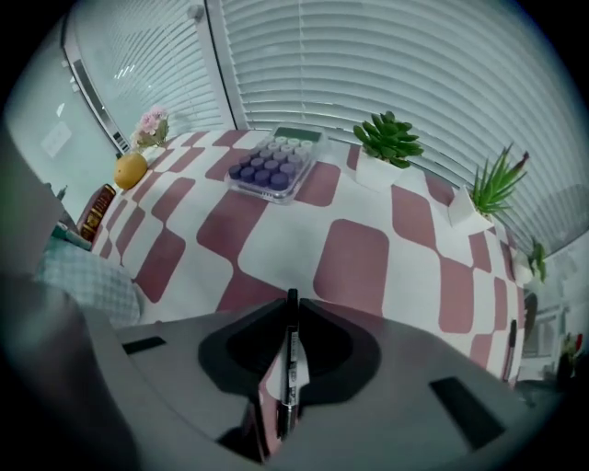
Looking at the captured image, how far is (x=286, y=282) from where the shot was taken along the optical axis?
11.6 cm

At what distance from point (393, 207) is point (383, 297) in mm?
106

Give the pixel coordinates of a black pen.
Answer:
(289, 363)

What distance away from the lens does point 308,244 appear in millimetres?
131

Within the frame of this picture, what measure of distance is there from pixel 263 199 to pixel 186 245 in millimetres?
106

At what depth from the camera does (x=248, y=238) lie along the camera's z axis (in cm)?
13.7

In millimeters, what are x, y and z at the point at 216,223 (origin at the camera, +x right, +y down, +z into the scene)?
(-91, -12, 147)

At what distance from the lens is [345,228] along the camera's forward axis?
0.137m

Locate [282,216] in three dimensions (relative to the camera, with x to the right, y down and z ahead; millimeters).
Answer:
(-14, -18, 147)

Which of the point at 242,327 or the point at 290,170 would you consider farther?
the point at 290,170

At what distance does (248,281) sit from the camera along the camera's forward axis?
4.61 inches

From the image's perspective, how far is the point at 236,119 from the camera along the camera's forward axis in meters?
0.254

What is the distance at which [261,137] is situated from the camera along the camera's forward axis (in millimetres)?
232

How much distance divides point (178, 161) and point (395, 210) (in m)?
0.405

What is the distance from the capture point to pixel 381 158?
11.9 centimetres

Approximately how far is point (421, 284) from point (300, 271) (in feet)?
0.403

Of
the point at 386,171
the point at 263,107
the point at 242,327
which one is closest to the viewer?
the point at 242,327
